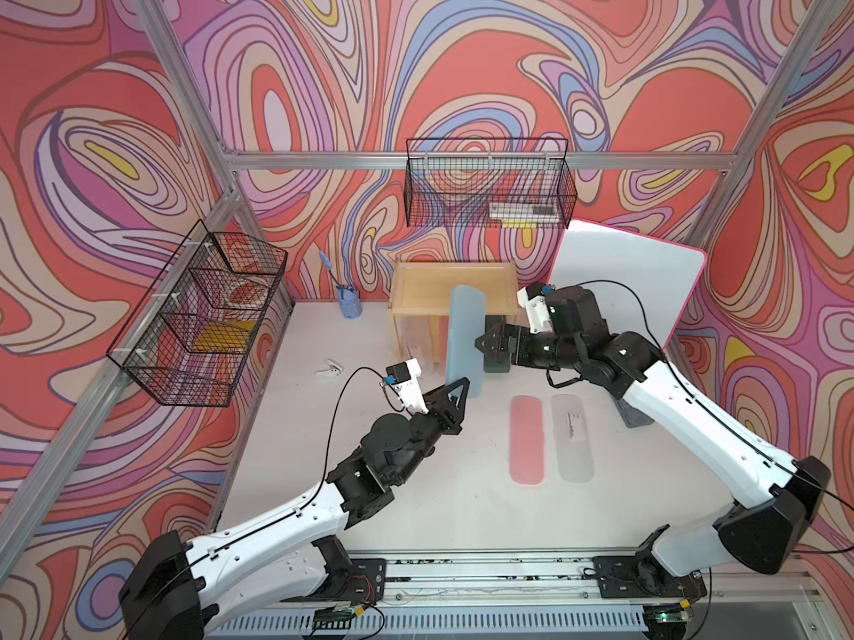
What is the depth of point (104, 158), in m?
0.619
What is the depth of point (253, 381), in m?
1.067
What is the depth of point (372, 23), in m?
0.744
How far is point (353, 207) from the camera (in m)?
1.030
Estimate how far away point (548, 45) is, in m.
0.781
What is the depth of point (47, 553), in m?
0.532
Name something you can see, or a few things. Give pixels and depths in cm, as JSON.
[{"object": "clear pencil case top", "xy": [573, 447], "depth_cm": 92.4}, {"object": "yellow item in basket", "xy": [226, 337], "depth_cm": 73.2}, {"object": "small white clip", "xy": [331, 374], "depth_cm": 104.1}, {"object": "aluminium base rail", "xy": [350, 594], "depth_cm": 72.8}, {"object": "blue pen cup", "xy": [350, 298], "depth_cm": 113.0}, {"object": "green circuit board", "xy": [339, 615], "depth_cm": 71.4}]
